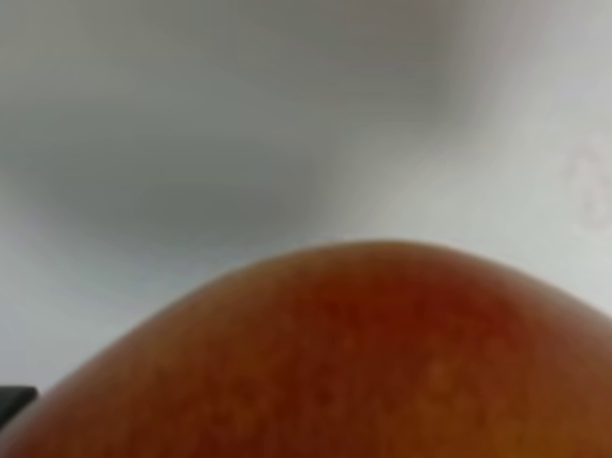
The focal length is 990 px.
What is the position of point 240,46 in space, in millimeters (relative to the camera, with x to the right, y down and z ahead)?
(-11, -30, 166)

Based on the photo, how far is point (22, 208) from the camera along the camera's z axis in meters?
0.176

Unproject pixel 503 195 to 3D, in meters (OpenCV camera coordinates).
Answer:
(0.034, -0.006, 0.172)

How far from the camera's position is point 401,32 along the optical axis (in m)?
0.164

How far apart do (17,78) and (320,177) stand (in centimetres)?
5.3

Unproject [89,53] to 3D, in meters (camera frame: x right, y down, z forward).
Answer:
(-0.036, -0.029, 0.167)

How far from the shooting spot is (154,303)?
7.09 inches

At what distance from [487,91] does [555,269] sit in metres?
0.035

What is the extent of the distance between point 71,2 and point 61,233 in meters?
0.040

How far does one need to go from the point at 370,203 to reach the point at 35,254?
6.0 centimetres

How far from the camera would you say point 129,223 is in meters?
0.176

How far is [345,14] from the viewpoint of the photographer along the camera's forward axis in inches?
6.43

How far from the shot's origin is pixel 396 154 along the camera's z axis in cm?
17.0

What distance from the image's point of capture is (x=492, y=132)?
0.553ft

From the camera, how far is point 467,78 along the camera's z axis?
6.53 inches

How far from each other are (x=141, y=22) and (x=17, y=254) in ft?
0.155

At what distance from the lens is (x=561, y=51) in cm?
16.4
